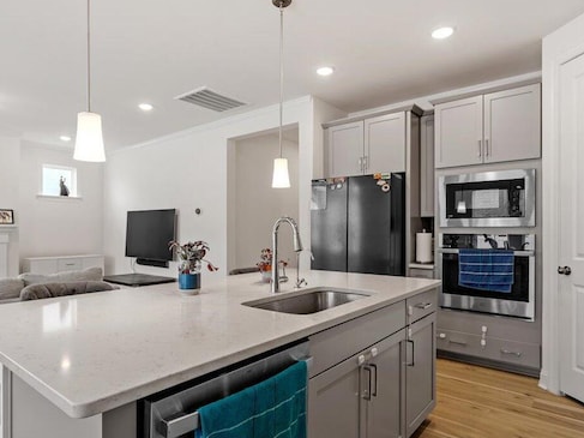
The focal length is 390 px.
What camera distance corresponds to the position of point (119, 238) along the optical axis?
6738 mm

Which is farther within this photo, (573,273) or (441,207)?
(441,207)

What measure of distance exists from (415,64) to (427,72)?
0.25 metres

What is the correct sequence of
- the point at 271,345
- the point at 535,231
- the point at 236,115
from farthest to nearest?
the point at 236,115 > the point at 535,231 > the point at 271,345

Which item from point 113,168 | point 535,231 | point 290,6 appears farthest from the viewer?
point 113,168

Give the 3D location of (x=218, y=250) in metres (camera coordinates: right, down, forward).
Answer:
(-0.99, 0.42, 5.14)

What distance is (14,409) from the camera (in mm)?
1073

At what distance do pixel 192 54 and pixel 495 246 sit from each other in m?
3.04

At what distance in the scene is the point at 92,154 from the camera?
1866mm

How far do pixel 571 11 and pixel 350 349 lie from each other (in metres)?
2.79

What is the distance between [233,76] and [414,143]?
6.24 ft

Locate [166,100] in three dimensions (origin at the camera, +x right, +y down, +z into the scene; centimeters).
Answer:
(-143, -134, 437)

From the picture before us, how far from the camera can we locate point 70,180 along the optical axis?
6718 millimetres

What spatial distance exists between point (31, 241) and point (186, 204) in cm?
273

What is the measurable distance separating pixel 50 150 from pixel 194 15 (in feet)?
16.6

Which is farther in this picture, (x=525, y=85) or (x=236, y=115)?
(x=236, y=115)

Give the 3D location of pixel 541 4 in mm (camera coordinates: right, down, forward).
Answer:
(1624, -1398, 2637)

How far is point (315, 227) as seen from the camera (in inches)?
164

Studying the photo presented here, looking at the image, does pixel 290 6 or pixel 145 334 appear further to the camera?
pixel 290 6

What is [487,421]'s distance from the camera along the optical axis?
2449 millimetres

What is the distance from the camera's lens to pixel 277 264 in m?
2.06

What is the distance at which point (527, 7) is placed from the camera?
8.77ft

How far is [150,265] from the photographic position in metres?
6.18
